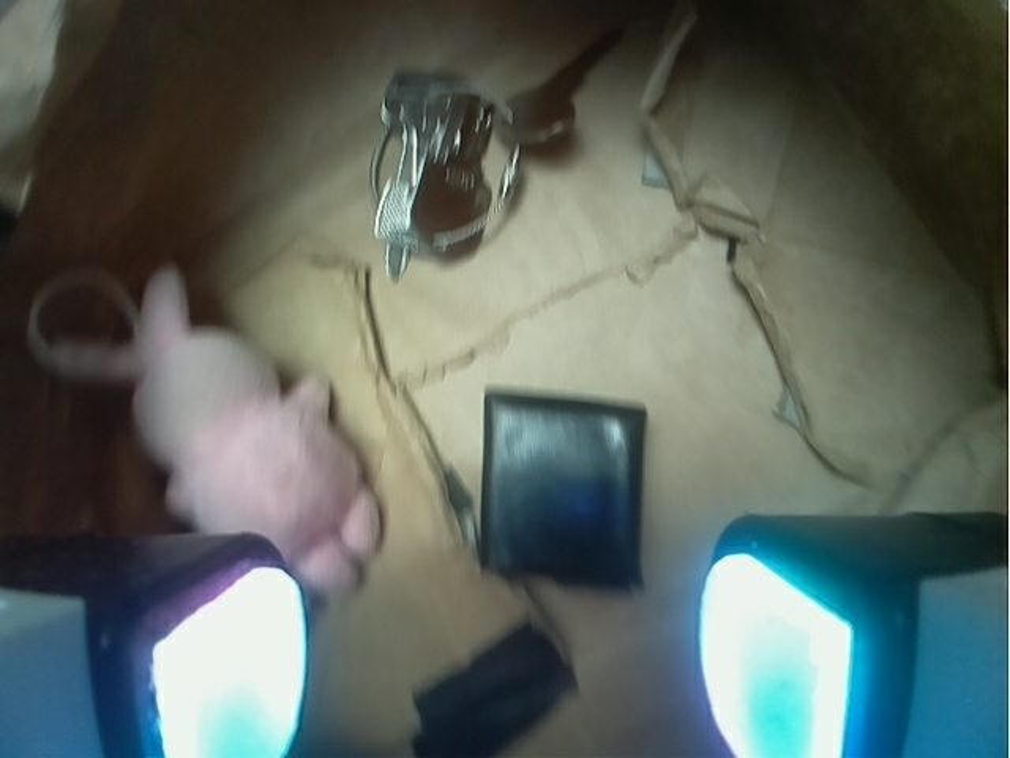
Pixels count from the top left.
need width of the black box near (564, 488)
0.042m

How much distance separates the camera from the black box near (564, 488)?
0.136m

